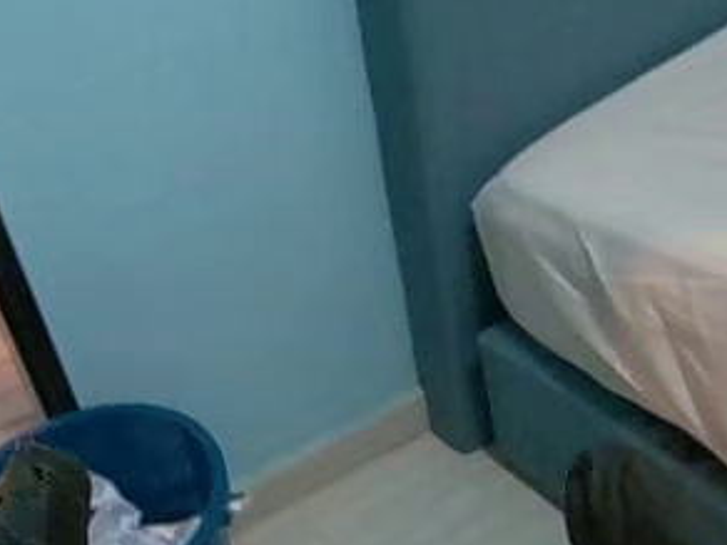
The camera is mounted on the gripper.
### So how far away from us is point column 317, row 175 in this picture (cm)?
107.3 cm

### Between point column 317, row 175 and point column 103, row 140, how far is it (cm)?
23.6 cm

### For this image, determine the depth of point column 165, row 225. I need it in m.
1.005 m

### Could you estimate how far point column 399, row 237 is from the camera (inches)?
45.5 in

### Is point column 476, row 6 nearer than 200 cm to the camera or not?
yes

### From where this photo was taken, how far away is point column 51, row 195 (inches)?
36.7 in

